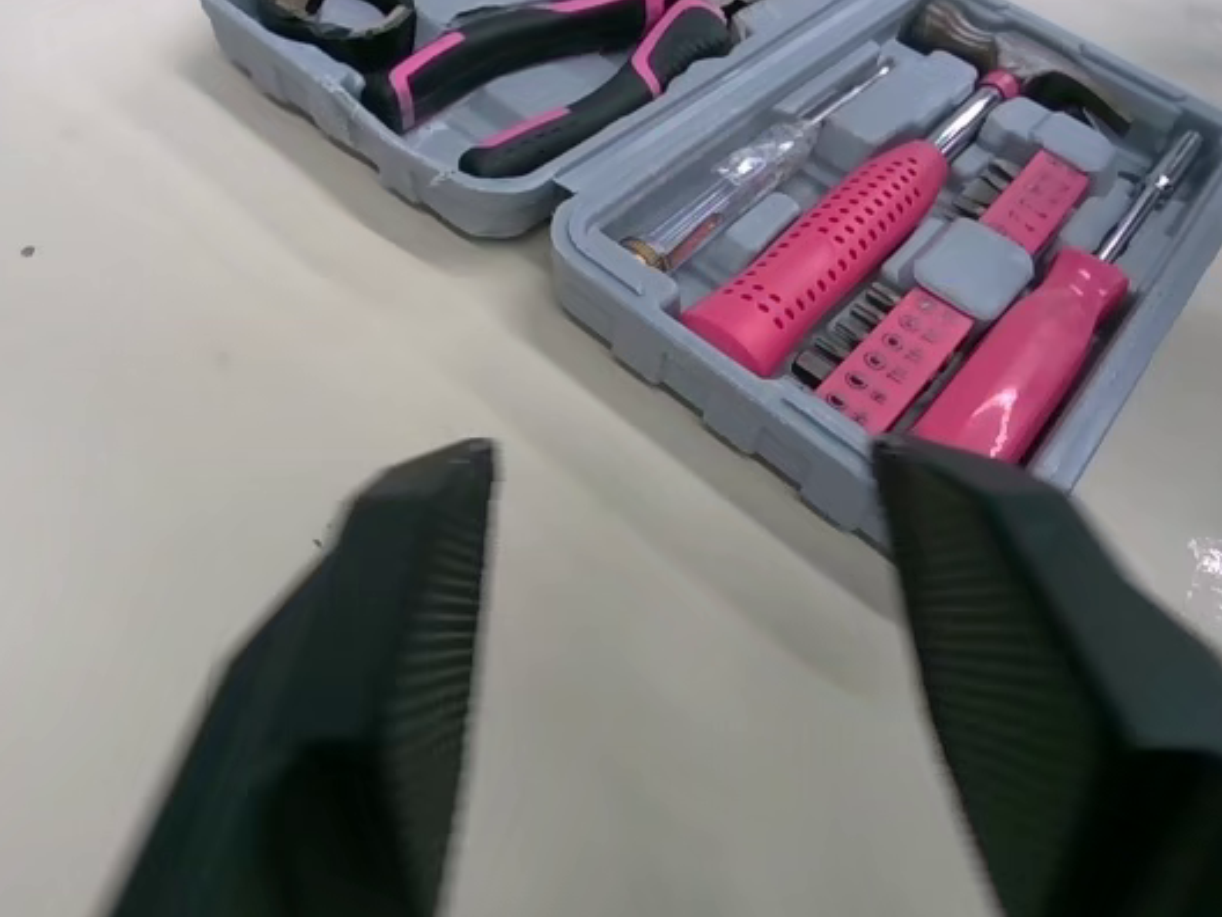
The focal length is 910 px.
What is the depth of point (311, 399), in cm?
17.0
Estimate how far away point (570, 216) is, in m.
0.190
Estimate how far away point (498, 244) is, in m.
0.202
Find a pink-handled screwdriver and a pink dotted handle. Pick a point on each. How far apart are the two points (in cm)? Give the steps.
Pink-handled screwdriver: pixel (1017, 376), depth ≈ 18.0 cm
Pink dotted handle: pixel (769, 306), depth ≈ 18.7 cm
Offset across the image ≈ 5.1 cm
Depth offset = 18.7 − 18.0 = 0.7 cm
Straight-line distance = √(offset across the image² + depth offset²) = √(5.1² + 0.7²) = 5.1 cm
